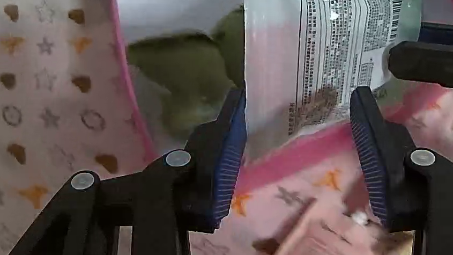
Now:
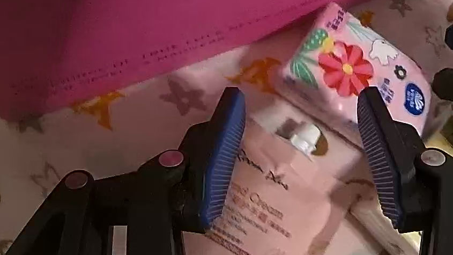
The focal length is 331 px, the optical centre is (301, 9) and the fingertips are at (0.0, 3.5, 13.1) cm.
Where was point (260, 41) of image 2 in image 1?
[330, 158]
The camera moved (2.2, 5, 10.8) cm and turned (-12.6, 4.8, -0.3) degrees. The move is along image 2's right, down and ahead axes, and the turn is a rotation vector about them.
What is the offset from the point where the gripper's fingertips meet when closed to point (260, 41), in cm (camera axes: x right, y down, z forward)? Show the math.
Same point in image 1: (330, 158)
Lens distortion: large, but it has little effect on this depth
With the camera's turn undone = (330, 158) rotated by (12.6, -4.8, 0.3) degrees = (301, 77)
Parallax in x = 301 - 260 = 41 px
Pixels from centre = 301 - 301 = 0 px
Depth = (focal length * move right - pixels from centre * move ahead) / parallax = (331 * 2.2 - 0 * 10.8) / 41 = (728.2 - 0) / 41 = 728.2 / 41 = 17.8 cm
Right of the camera = (x - centre x) * depth / focal length = (260 - 301) * 17.8 / 331 = -2.2 cm
Down from the camera = (y - centre y) * depth / focal length = (41 - 9) * 17.8 / 331 = 1.7 cm
Offset = (right, down, depth) - fingertips = (-2.2, 1.7, 17.8) - (0.0, 3.5, 13.1) = (-2.2, -1.8, 4.7) cm
If I closed now, would that point be between the fingertips? no
